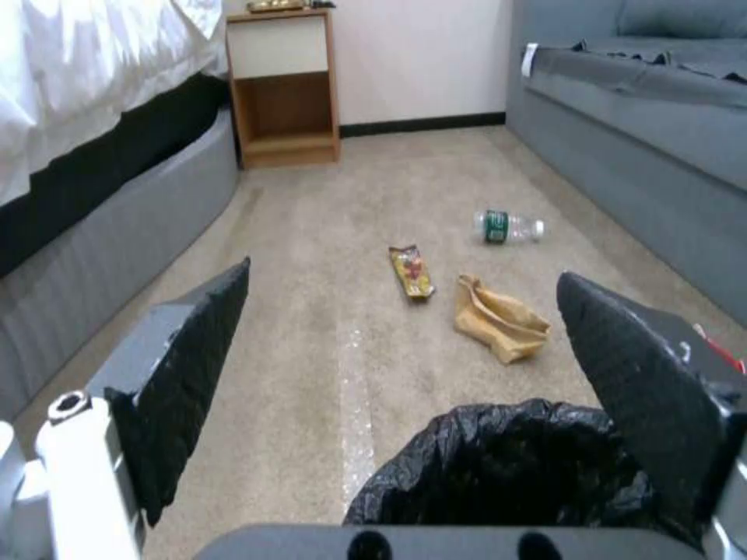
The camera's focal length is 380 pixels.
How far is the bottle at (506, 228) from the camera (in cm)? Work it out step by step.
Physical span ≈ 17.6 cm
Endpoints: (473, 224), (543, 233)
Apparent span = √((543 - 473)² + (233 - 224)²) = 71 px
Depth = focal length × physical span / apparent span = 380 × 17.6 / 71 = 94.2 cm
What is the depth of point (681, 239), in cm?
80.9
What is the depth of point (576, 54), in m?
1.162
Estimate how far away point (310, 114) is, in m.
1.743
